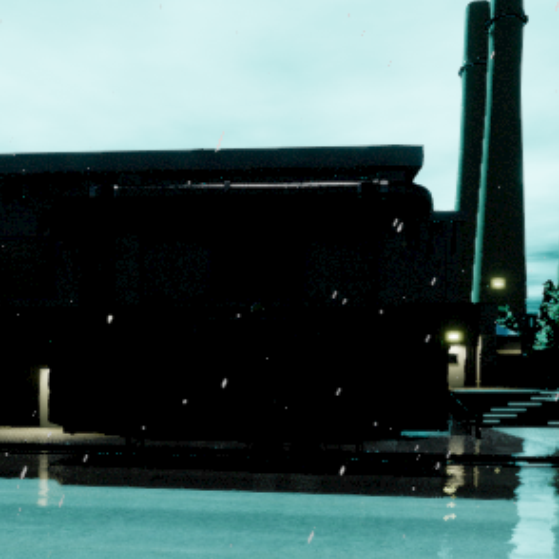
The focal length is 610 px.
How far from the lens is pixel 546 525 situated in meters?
11.1

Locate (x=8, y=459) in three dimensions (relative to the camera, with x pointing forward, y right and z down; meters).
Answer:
(16.97, -8.15, 5.47)

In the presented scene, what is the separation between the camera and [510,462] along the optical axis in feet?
59.7

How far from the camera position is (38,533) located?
9.49 metres

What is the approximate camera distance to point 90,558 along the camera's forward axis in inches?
328

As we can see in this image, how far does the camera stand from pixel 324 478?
15.3 metres

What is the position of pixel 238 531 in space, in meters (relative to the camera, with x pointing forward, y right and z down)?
(10.04, -0.73, 4.48)

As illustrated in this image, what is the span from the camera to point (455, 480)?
15524 mm

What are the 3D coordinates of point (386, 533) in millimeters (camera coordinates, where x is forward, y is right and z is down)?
(10242, 1870, 4525)

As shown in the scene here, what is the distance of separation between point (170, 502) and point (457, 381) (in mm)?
28062

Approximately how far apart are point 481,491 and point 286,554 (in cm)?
709

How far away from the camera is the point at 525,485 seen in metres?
15.0

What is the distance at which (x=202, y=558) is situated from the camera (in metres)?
8.52

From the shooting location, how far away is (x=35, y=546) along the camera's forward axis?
876 centimetres

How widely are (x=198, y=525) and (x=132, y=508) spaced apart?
6.14ft
